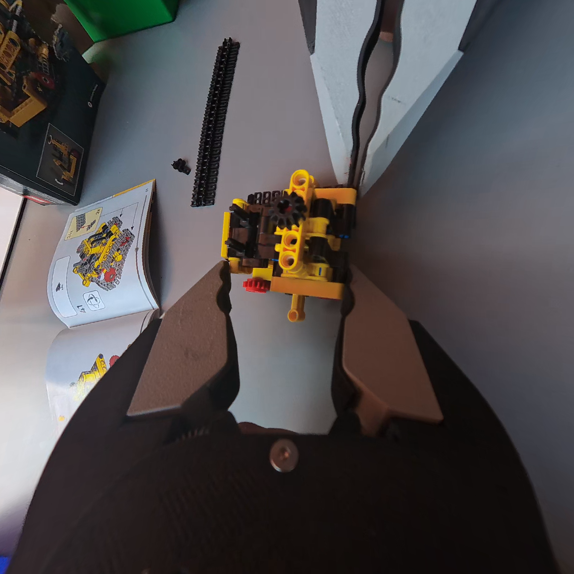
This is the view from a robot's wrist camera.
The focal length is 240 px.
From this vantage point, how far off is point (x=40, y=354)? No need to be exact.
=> Around 22 cm
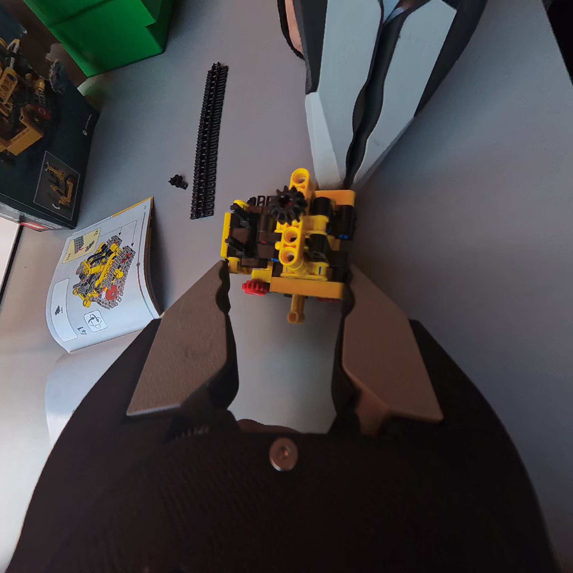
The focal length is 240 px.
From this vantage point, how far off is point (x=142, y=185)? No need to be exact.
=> Around 23 cm
